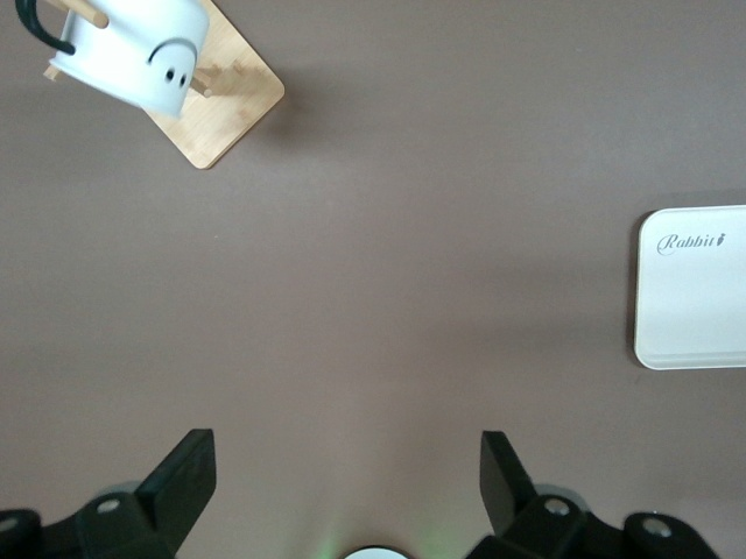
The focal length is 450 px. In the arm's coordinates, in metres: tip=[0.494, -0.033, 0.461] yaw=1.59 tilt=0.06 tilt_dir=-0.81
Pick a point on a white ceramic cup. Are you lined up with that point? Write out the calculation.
White ceramic cup: at (141, 58)
Spot straight below the gripper: (384, 286)
Gap right in the picture ≈ -0.155 m
Gap up in the picture ≈ 0.201 m
Picture right, in the arm's axes = (cos(yaw), sin(yaw)) = (cos(1.59), sin(1.59)) = (-0.019, 1.000)
Picture up, in the arm's axes = (-sin(yaw), cos(yaw)) = (-1.000, -0.019)
Move = gap right * picture right + gap up * picture up = -0.155 * (-0.019, 1.000) + 0.201 * (-1.000, -0.019) = (-0.198, -0.159) m
New position = tip + move = (0.494, -0.033) + (-0.198, -0.159) = (0.296, -0.192) m
Length of the move = sqrt((-0.198)^2 + (-0.159)^2) = 0.254 m
Lined up (within 0.02 m)? 0.254 >= 0.02, so no
